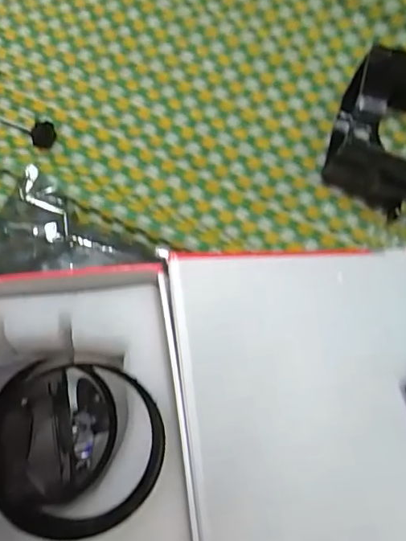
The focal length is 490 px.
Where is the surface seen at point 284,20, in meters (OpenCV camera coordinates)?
(0.065, -0.202, 0.387)

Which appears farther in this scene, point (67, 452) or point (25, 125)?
point (25, 125)

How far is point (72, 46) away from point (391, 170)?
26.5 cm

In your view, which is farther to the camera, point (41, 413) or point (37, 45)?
point (37, 45)

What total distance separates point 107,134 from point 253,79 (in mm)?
123

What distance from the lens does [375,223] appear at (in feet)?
1.192

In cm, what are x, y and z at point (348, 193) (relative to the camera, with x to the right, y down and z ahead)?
(10.8, -5.7, 36.0)

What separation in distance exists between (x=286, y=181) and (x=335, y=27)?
0.443 ft

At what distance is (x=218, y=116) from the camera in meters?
0.375

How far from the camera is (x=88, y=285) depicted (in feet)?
0.880

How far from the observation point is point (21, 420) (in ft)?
0.842

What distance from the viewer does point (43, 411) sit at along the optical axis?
260 mm

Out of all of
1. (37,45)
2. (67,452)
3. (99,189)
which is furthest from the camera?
(37,45)

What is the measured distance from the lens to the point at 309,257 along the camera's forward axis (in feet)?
0.941

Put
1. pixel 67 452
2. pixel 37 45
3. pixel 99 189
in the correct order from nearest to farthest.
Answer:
pixel 67 452 → pixel 99 189 → pixel 37 45

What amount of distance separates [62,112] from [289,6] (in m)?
0.201

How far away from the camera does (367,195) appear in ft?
1.165

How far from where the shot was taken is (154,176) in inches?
14.48

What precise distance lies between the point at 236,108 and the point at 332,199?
10.3 cm

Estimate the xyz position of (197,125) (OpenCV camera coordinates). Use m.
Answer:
(-0.004, -0.113, 0.374)

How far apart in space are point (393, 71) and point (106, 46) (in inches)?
8.63

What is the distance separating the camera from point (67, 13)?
1.292 ft

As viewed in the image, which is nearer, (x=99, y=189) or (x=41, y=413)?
(x=41, y=413)
